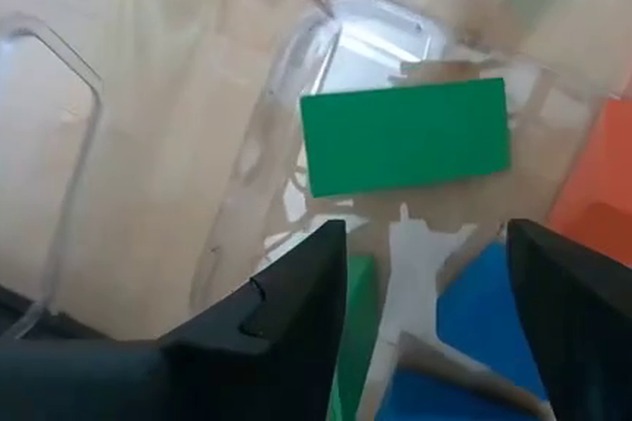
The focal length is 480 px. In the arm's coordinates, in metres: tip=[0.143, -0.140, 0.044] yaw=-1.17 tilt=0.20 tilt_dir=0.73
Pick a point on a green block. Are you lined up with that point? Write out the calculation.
Green block: pixel (405, 134)
Where the gripper would land: (417, 188)
Offset right in the picture ≈ -0.005 m
Offset up in the picture ≈ 0.022 m
Picture right, in the arm's axes = (cos(yaw), sin(yaw)) = (cos(-1.17), sin(-1.17)) = (0.390, -0.921)
Picture up, in the arm's axes = (-sin(yaw), cos(yaw)) = (0.921, 0.390)
Move = offset right · picture right + offset up · picture up = -0.005 · (0.390, -0.921) + 0.022 · (0.921, 0.390) = (0.018, 0.013) m
Target = tip + move = (0.143, -0.140) + (0.018, 0.013) = (0.161, -0.127) m
Distance to move = √(0.018² + 0.013²) = 0.022 m
Lined up (within 0.02 m)? 0.022 ≥ 0.02, so no
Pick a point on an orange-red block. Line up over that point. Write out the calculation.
Orange-red block: pixel (626, 184)
Where the gripper would land: (417, 188)
Offset right in the picture ≈ 0.057 m
Offset up in the picture ≈ 0.009 m
Picture right, in the arm's axes = (cos(yaw), sin(yaw)) = (cos(-1.17), sin(-1.17)) = (0.390, -0.921)
Picture up, in the arm's axes = (-sin(yaw), cos(yaw)) = (0.921, 0.390)
Move = offset right · picture right + offset up · picture up = 0.057 · (0.390, -0.921) + 0.009 · (0.921, 0.390) = (0.031, -0.049) m
Target = tip + move = (0.143, -0.140) + (0.031, -0.049) = (0.174, -0.189) m
Distance to move = √(0.031² + (-0.049)²) = 0.058 m
Lined up before moving (within 0.02 m)? 0.058 ≥ 0.02, so no
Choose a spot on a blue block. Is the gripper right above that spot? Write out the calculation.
Blue block: pixel (493, 319)
Where the gripper would land: (417, 188)
Offset right in the picture ≈ 0.025 m
Offset up in the picture ≈ -0.041 m
Picture right, in the arm's axes = (cos(yaw), sin(yaw)) = (cos(-1.17), sin(-1.17)) = (0.390, -0.921)
Picture up, in the arm's axes = (-sin(yaw), cos(yaw)) = (0.921, 0.390)
Move = offset right · picture right + offset up · picture up = 0.025 · (0.390, -0.921) + (-0.041) · (0.921, 0.390) = (-0.028, -0.039) m
Target = tip + move = (0.143, -0.140) + (-0.028, -0.039) = (0.115, -0.179) m
Distance to move = √((-0.028)² + (-0.039)²) = 0.048 m
Lined up (within 0.02 m)? 0.048 ≥ 0.02, so no
